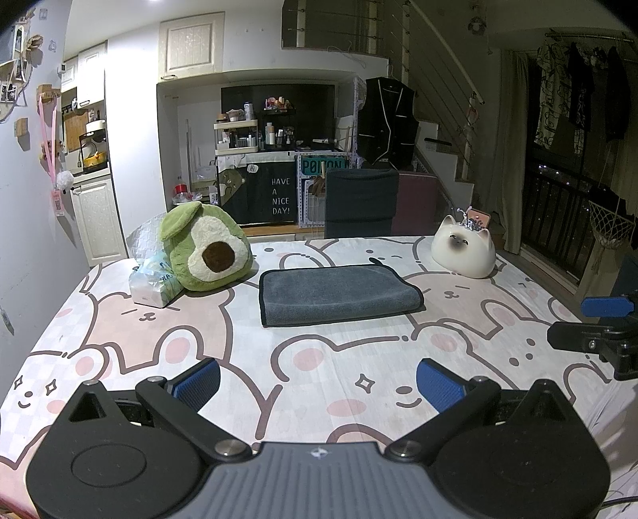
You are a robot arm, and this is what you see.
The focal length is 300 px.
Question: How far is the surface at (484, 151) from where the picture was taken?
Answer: 257.1 cm

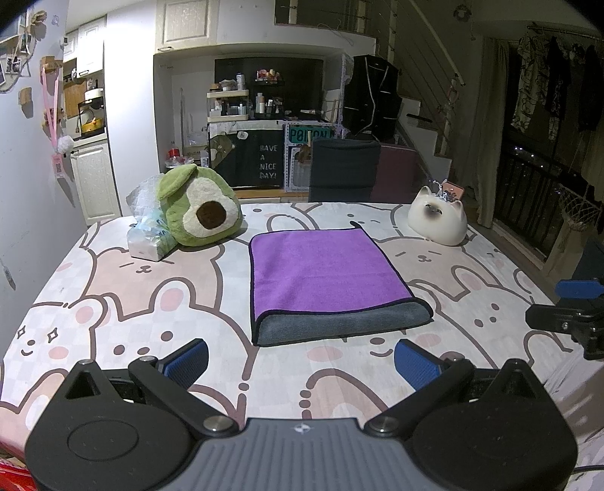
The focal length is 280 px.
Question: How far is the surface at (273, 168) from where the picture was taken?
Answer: 222.8 cm

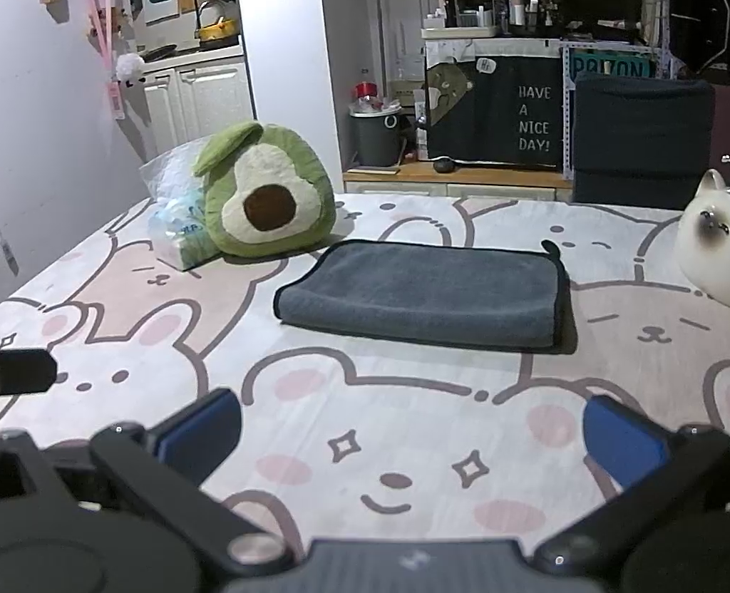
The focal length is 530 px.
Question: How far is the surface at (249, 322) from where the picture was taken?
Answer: 59.1 cm

